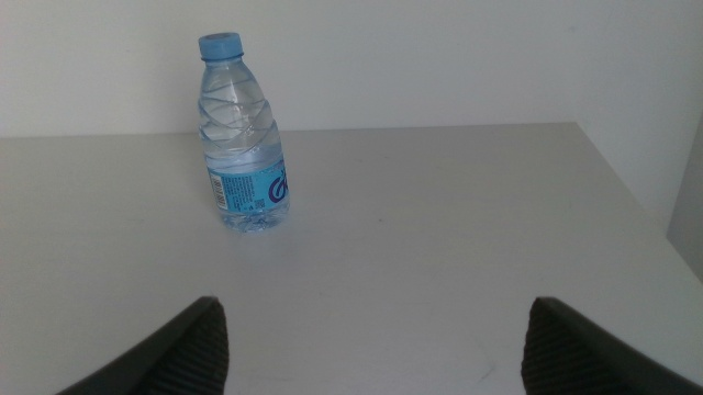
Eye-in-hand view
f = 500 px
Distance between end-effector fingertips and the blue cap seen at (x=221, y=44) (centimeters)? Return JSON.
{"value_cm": 30.1}
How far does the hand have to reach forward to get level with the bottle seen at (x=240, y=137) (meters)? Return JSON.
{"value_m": 0.276}
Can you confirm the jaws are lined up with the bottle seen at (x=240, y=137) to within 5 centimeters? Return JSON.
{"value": false}
